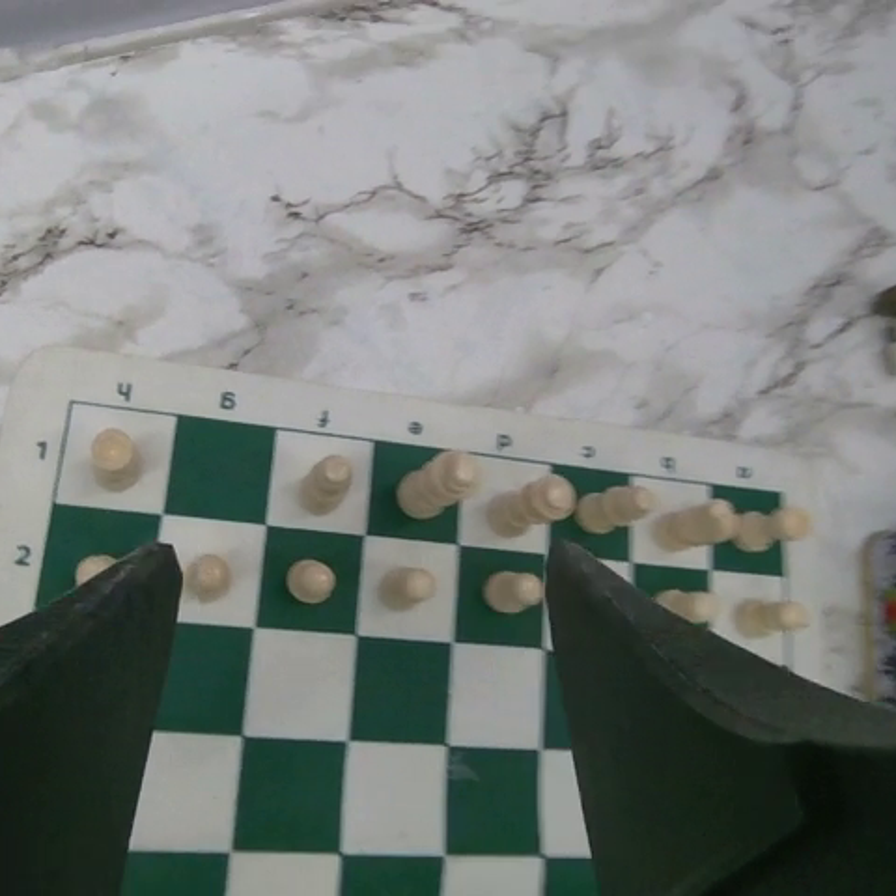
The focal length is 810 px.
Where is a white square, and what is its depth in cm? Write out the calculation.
Pixel: (185, 812)
Opposite edges: (181, 850), (192, 735)
Size in pixels = √((192 - 181)² + (850 - 735)²) = 116 px
Real size ≈ 3.7 cm
Depth = focal length · real size / size in pixels = 810 · 3.7 / 116 = 25.8 cm
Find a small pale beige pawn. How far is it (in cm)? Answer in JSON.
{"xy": [443, 480], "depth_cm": 26.8}
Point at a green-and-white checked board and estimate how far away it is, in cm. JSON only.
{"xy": [361, 766], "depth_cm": 28.6}
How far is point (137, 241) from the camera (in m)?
0.311
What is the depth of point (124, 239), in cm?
31.0
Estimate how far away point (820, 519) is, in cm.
35.9
